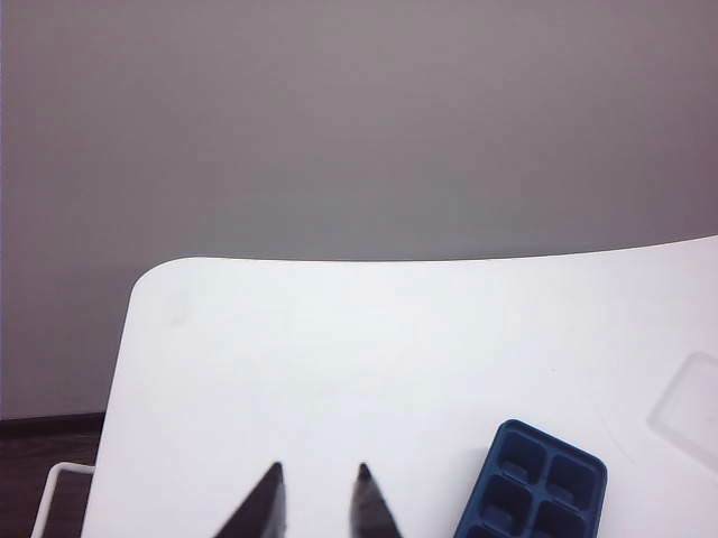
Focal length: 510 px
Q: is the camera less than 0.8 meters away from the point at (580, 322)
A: Yes
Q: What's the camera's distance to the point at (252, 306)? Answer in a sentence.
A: I'd estimate 0.414 meters.
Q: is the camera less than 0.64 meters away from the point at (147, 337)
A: Yes
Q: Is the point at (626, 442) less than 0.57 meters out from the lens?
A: Yes
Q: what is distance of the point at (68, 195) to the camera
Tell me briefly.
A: Roughly 0.735 meters.
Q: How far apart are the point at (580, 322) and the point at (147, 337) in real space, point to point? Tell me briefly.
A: ~0.350 meters
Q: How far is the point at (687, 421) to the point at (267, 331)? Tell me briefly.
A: Looks like 0.311 meters.
